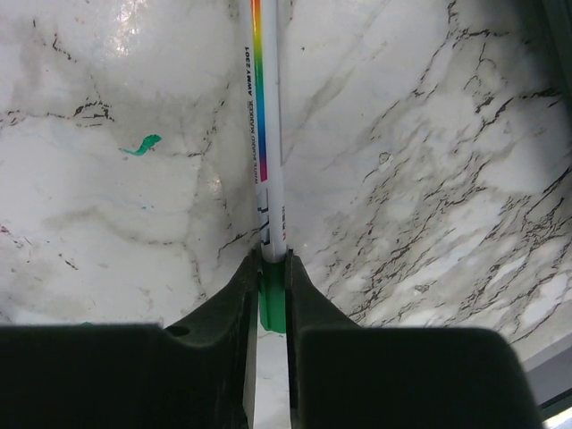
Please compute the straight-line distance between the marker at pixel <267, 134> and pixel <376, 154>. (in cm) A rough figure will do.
4 centimetres.

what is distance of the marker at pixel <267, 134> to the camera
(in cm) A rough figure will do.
12 centimetres.

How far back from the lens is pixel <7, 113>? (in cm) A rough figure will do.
12 centimetres.

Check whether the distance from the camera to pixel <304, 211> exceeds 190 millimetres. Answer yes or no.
No.

